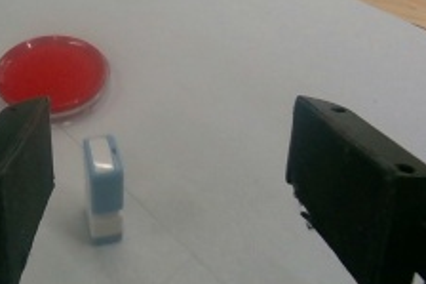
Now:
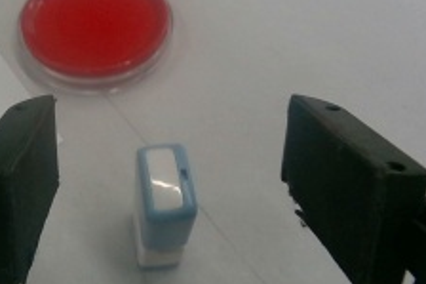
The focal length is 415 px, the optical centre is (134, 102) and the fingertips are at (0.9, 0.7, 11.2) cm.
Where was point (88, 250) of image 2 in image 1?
[52, 232]
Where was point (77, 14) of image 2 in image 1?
[37, 69]
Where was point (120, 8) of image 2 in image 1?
[70, 63]
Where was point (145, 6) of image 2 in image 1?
[89, 61]
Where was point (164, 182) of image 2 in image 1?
[102, 163]
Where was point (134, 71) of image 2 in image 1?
[81, 107]
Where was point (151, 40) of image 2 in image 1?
[94, 85]
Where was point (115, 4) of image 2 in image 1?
[66, 61]
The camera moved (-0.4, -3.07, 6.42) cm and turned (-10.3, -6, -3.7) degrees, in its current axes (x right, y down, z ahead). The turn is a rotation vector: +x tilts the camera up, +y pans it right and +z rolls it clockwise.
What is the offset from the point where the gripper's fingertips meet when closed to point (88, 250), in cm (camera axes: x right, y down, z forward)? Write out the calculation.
In image 1: (52, 232)
Lens distortion: small
Without the rotation = (52, 232) rotated by (10.3, 6, 3.7) degrees = (93, 148)
Disparity in y = 148 - 250 = -102 px
Pixels from centre = 148 - 102 = 46 px
Depth = (focal length * move down - pixels from centre * move ahead) / disparity = (415 * (-3.07) - 46 * 6.42) / (-102) = (-1274.05 - 295.32) / (-102) = -1569.37 / (-102) = 15.4 cm
Right of the camera = (x - centre x) * depth / focal length = (88 - 134) * 15.4 / 415 = -1.7 cm
Down from the camera = (y - centre y) * depth / focal length = (250 - 102) * 15.4 / 415 = 5.5 cm
From the fingertips = (right, down, depth) - fingertips = (-1.7, 5.5, 15.4) - (0.9, 0.7, 11.2) = (-2.6, 4.8, 4.2) cm
Would closing now pinch that exact spot? no
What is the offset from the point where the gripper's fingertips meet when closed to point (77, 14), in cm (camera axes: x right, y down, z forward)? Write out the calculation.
In image 1: (37, 69)
Lens distortion: small
Without the rotation = (37, 69) rotated by (10.3, 6, 3.7) degrees = (84, -12)
Disparity in y = -12 - 14 = -26 px
Pixels from centre = -12 - 102 = -114 px
Depth = (focal length * move down - pixels from centre * move ahead) / disparity = (415 * (-3.07) - (-114) * 6.42) / (-26) = (-1274.05 - (-731.88)) / (-26) = -542.17 / (-26) = 20.9 cm
Right of the camera = (x - centre x) * depth / focal length = (77 - 134) * 20.9 / 415 = -2.9 cm
Down from the camera = (y - centre y) * depth / focal length = (14 - 102) * 20.9 / 415 = -4.4 cm
From the fingertips = (right, down, depth) - fingertips = (-2.9, -4.4, 20.9) - (0.9, 0.7, 11.2) = (-3.8, -5.1, 9.7) cm
Would closing now pinch that exact spot? no
